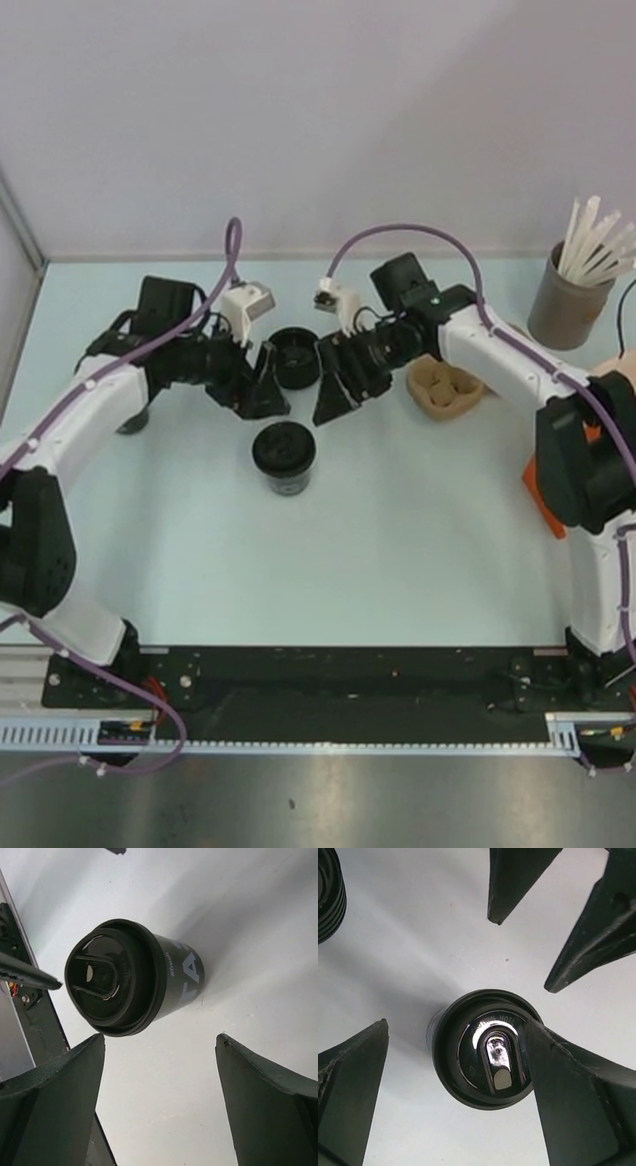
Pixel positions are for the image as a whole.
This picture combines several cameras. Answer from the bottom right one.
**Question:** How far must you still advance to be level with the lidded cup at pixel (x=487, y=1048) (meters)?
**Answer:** 0.014

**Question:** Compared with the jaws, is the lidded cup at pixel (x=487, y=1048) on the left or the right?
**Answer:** right

